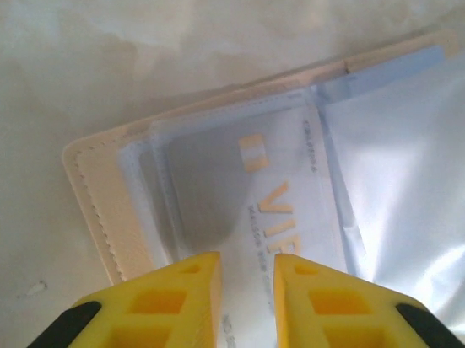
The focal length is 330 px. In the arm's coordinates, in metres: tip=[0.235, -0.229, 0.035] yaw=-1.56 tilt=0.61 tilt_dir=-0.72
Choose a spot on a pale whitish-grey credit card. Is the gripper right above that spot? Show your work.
Pale whitish-grey credit card: pixel (259, 188)
Where the gripper would land: (228, 253)
Error right in the image ≈ 0.010 m
Error up in the image ≈ 0.021 m
Image right, in the arm's axes = (cos(yaw), sin(yaw)) = (cos(-1.56), sin(-1.56)) = (0.011, -1.000)
Image up, in the arm's axes = (-sin(yaw), cos(yaw)) = (1.000, 0.011)
Move = error right × image right + error up × image up = 0.010 × (0.011, -1.000) + 0.021 × (1.000, 0.011) = (0.021, -0.010) m
Goal = tip + move = (0.235, -0.229) + (0.021, -0.010) = (0.256, -0.239) m
Distance to move = √(0.021² + (-0.010)²) = 0.023 m
Lined up (within 0.02 m)? 0.023 ≥ 0.02, so no
